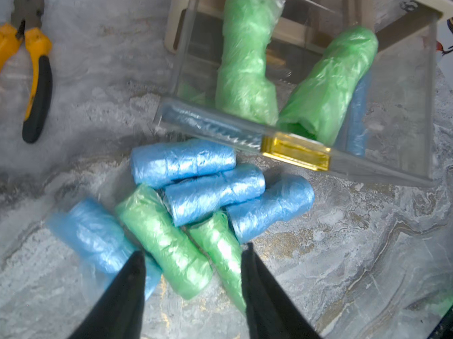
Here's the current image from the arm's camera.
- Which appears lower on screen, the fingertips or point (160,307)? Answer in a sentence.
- Point (160,307) is lower in the image.
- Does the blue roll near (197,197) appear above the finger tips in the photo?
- Yes.
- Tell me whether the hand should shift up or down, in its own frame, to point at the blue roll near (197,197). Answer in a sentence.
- In the end effector's frame, pointing straight at the blue roll near (197,197) requires the gripper to move down.
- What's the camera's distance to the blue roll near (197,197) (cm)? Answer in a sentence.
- Seen from the camera, the blue roll near (197,197) lies at a depth of 21.2 centimetres.
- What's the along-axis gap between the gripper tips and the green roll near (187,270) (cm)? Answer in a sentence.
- Looking down the gripper's axis, the fingertips are behind the green roll near (187,270) by 6.7 centimetres.
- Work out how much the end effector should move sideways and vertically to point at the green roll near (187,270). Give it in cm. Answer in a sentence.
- To center the green roll near (187,270) on the tool axis, the gripper moves 0.7 centimetres left and 10.4 centimetres down.
